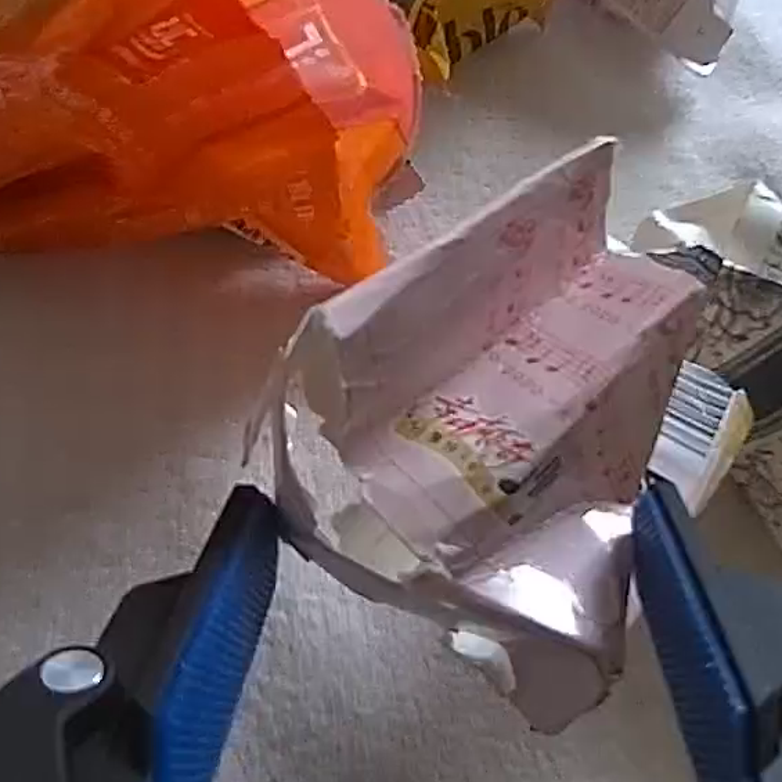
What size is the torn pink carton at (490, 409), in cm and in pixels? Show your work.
Real span ≈ 5.8 cm
Endpoints: (400, 260), (624, 631)
Span in pixels = √((624 - 400)² + (631 - 260)²) = 433 px
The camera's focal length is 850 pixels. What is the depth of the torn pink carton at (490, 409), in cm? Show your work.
Depth = focal length · real span / span in pixels = 850 · 5.8 / 433 = 11.4 cm
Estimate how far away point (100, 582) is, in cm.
15.2
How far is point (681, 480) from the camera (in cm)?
14.3
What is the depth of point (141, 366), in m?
0.177
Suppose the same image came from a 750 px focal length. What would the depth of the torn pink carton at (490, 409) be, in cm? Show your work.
Depth = focal length · real span / span in pixels = 750 · 5.8 / 433 = 10.0 cm
